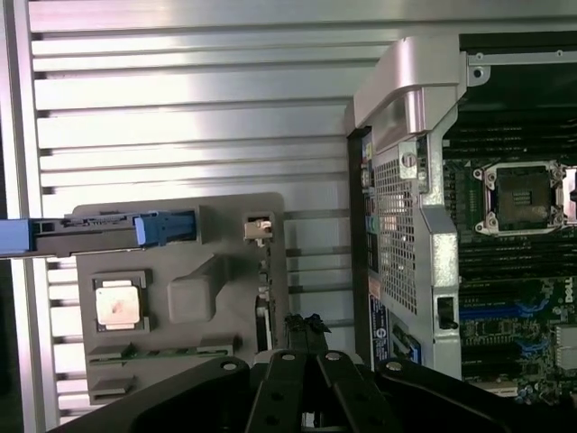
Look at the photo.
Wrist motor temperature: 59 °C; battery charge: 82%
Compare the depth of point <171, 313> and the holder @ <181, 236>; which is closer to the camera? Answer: Point <171, 313>
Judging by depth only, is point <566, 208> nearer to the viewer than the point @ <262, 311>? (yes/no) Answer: No
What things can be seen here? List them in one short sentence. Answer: There is a grey parts tray, a square metal-topped chip, a green memory stick, a part with blue ends, an open computer case, a circuit board and a dark gripper.
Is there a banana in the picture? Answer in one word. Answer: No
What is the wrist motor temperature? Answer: The wrist motor temperature is 59 °C.
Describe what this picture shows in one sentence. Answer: A dark gripper reaches over a slatted metal surface holding a grey tray of computer parts, next to an open computer case with its circuit board exposed.
